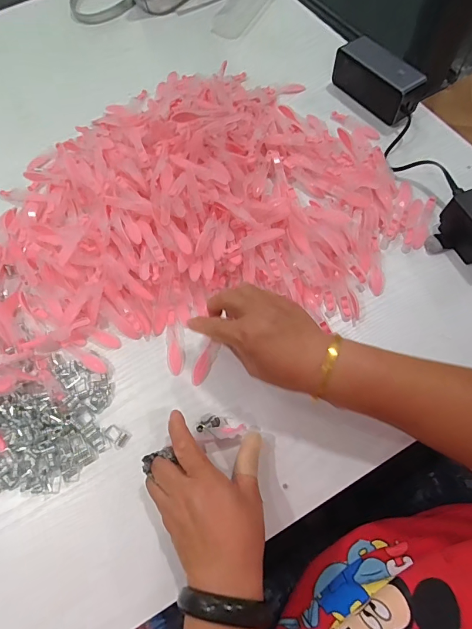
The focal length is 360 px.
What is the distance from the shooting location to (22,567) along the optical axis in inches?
12.91

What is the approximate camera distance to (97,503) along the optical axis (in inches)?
13.76

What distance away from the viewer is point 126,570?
0.33 meters

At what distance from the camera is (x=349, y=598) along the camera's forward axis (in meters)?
0.32

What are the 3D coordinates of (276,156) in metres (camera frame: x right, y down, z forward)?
(0.053, -0.207, 0.479)

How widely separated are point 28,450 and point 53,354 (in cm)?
10.2

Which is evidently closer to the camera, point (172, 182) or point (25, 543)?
point (25, 543)

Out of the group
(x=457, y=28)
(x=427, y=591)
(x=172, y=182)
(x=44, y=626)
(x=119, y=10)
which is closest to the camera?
(x=427, y=591)

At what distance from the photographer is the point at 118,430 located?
371 mm

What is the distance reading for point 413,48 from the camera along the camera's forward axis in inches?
53.49

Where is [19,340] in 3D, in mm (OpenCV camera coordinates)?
(-239, 29, 401)

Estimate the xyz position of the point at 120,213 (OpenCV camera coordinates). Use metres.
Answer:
(-0.137, -0.120, 0.433)

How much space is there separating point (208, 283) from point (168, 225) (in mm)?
83

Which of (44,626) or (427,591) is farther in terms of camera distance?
(44,626)

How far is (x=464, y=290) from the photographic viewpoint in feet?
1.35

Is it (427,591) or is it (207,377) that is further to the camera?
(207,377)

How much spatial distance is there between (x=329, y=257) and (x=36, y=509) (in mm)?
395

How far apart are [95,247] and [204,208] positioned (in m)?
0.14

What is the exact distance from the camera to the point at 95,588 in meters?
0.32

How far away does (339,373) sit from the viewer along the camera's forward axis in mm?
320

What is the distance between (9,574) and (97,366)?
197mm

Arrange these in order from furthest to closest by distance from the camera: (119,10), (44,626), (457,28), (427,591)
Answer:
1. (457,28)
2. (119,10)
3. (44,626)
4. (427,591)

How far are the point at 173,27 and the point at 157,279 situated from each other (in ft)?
1.71
